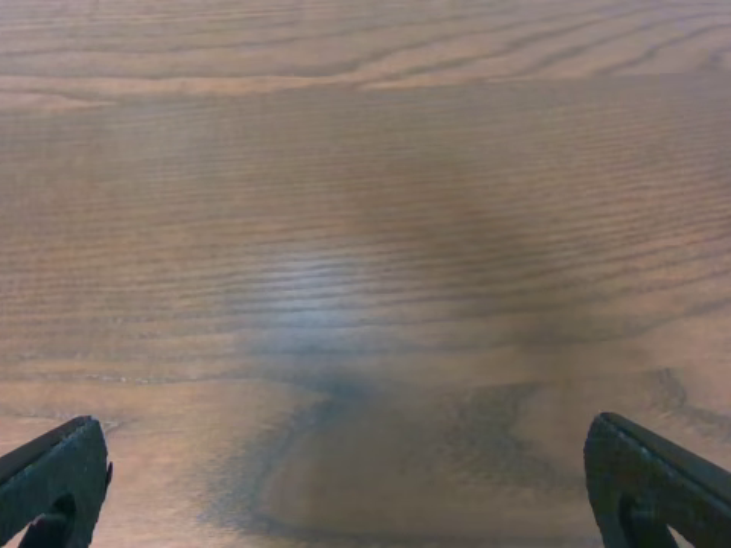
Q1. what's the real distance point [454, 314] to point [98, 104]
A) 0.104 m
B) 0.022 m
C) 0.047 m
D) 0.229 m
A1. D

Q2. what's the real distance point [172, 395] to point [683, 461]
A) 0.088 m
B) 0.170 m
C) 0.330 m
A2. B

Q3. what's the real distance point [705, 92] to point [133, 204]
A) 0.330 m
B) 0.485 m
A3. A

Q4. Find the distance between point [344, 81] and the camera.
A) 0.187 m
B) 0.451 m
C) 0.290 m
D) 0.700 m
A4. C

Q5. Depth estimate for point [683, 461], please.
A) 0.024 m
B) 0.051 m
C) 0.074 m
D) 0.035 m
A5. C

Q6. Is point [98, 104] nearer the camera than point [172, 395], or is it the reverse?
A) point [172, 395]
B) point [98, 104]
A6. A

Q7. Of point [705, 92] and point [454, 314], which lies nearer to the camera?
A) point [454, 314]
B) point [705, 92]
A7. A

